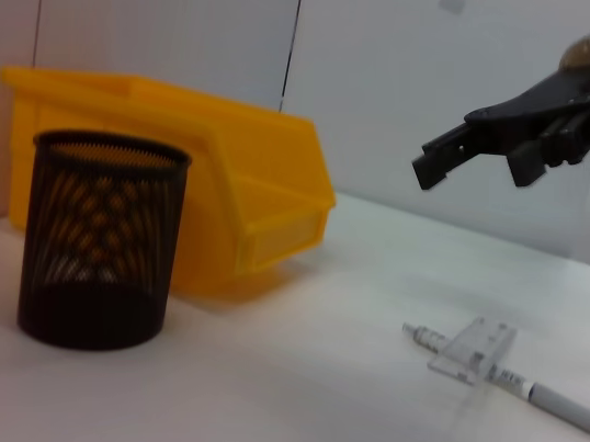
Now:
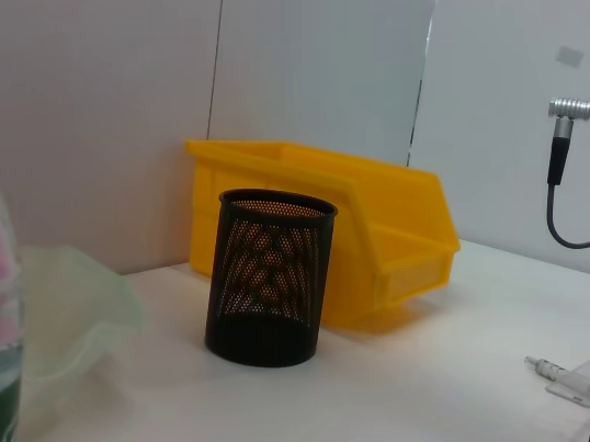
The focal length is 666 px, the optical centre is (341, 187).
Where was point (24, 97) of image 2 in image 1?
out of view
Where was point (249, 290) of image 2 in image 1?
[74, 255]
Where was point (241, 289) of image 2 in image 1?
[64, 254]
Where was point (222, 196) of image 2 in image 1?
[37, 139]
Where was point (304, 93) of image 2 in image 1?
[160, 21]
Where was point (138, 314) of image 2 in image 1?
out of view
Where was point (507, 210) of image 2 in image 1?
[384, 163]
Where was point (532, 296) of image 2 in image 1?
[408, 254]
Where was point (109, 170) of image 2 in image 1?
out of view
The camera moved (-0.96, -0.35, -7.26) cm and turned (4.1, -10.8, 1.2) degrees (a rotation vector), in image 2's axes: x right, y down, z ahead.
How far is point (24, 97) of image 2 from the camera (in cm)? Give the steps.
Same point in image 1: out of view, so can't triangulate
Estimated depth ≈ 48.1 cm
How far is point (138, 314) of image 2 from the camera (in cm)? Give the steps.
Same point in image 1: out of view, so can't triangulate
Estimated depth ≈ 36.9 cm
